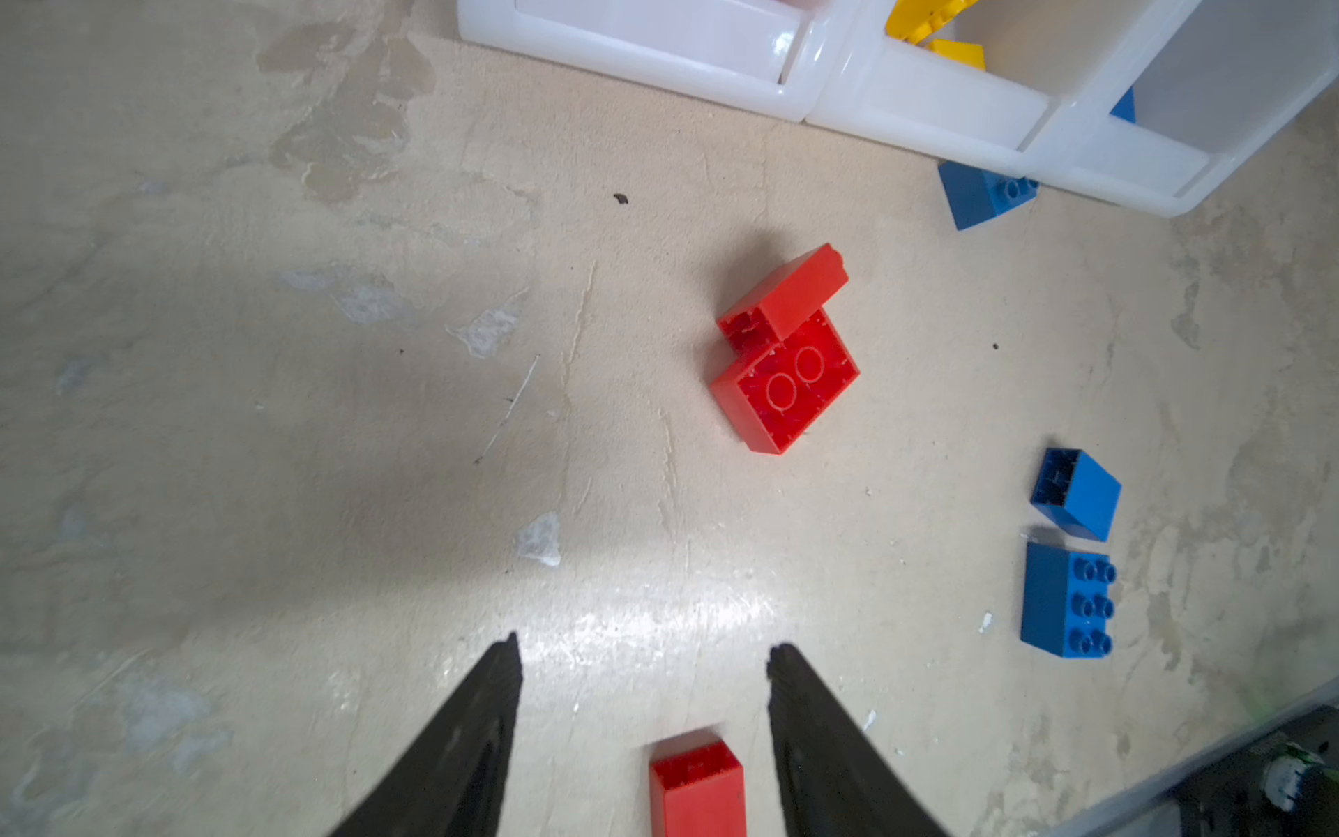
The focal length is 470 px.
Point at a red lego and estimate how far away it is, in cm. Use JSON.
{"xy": [694, 780], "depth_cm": 16.4}
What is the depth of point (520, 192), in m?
0.17
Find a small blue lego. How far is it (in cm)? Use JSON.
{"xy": [1067, 602], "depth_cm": 22.3}
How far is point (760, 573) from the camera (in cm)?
19.1
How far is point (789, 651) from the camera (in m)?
0.09
